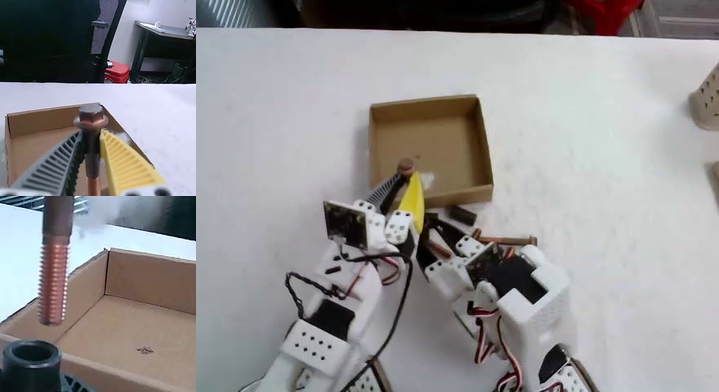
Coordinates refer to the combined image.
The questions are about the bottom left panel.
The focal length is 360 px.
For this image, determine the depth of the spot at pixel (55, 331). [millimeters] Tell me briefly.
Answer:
That's 237 millimetres.
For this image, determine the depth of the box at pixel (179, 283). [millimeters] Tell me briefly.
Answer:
That's 286 millimetres.
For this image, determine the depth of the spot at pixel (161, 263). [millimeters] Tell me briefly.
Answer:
That's 289 millimetres.
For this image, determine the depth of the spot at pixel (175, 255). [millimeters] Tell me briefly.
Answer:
That's 386 millimetres.
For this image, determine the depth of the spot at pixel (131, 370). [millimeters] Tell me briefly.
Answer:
That's 222 millimetres.
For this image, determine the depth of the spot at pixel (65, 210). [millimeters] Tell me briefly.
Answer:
That's 108 millimetres.
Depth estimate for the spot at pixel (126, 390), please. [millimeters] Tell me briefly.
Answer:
It's roughly 156 millimetres from the lens.
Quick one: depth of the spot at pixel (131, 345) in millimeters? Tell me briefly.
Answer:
Roughly 244 millimetres from the viewpoint.
